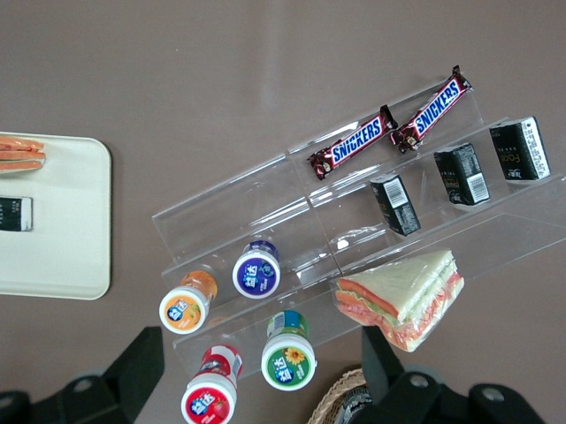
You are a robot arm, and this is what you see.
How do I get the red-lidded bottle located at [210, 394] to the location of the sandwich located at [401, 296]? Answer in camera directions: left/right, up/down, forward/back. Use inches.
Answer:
7.4 inches to the right, 4.2 inches up and 0.8 inches back
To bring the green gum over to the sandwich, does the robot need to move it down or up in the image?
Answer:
up
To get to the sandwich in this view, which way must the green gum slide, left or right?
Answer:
right
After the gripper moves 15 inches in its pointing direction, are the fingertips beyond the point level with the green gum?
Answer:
yes
